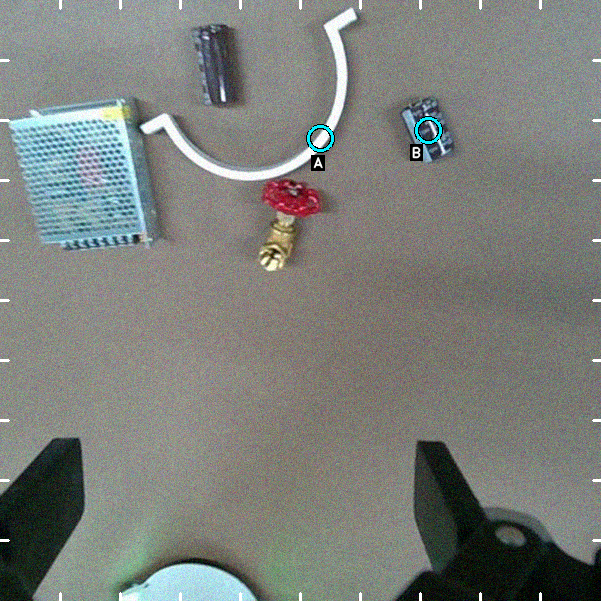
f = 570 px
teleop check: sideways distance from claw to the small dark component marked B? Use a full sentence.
The horizontal offset in the image from the tool tip to the small dark component marked B is 12.6 cm right.
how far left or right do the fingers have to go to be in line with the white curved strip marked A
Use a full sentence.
The sideways correction needed to align the end effector with the white curved strip marked A is 4.0 cm right.
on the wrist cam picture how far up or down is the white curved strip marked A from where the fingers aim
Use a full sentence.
In the gripper's frame, the white curved strip marked A sits relative to its pointing line, up or down, at 13.4 cm up.
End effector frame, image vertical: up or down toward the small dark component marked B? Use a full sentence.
Pointing the TCP at the small dark component marked B means moving it in the image up.
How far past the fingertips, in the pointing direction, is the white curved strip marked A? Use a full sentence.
Counting only the direction the gripper points, the white curved strip marked A is ahead of the jaw tips by 31.8 cm.
